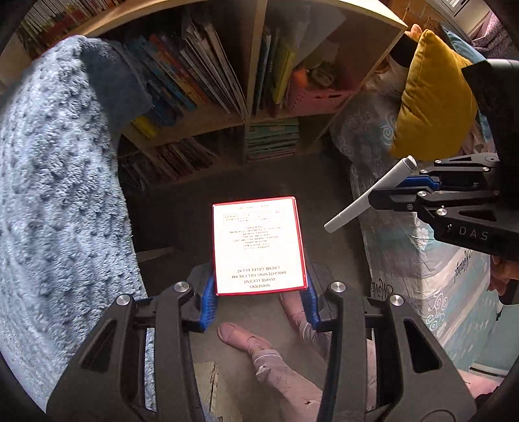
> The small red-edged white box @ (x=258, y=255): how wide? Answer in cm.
3.9 centimetres
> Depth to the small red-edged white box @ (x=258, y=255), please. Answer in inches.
Roughly 3.3 inches.
